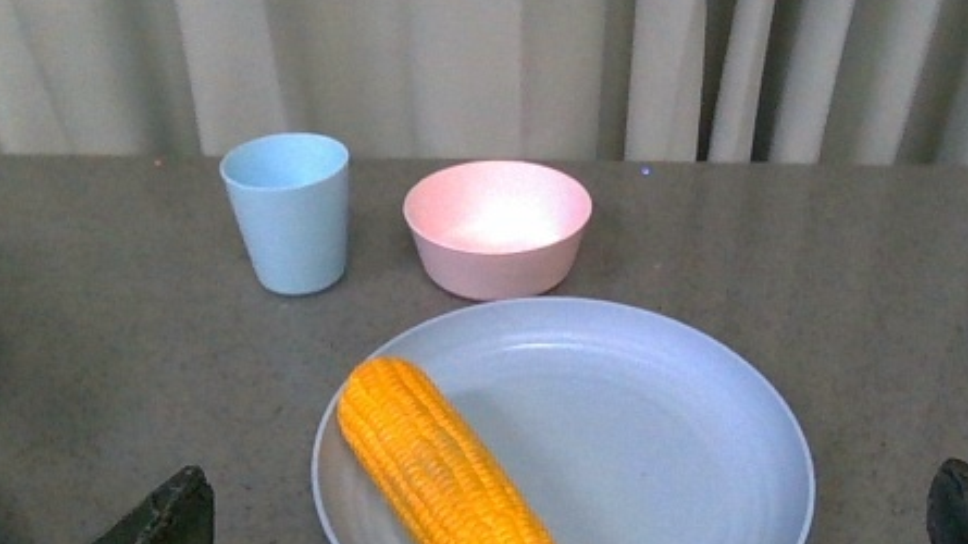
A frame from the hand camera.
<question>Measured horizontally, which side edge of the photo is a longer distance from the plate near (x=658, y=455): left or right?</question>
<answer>left</answer>
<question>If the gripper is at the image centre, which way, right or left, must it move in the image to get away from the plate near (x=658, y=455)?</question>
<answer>left</answer>
